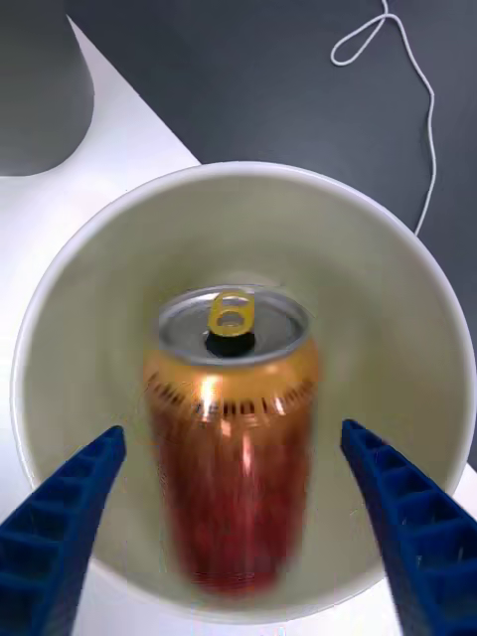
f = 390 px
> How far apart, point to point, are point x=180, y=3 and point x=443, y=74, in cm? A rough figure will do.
76 centimeters
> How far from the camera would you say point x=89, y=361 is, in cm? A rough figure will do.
24 centimeters
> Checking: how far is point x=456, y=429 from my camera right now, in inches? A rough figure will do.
7 inches
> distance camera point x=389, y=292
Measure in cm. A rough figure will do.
21 centimeters
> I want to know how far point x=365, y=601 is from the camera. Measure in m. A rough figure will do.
0.44 meters
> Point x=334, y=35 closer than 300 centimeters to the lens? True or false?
True
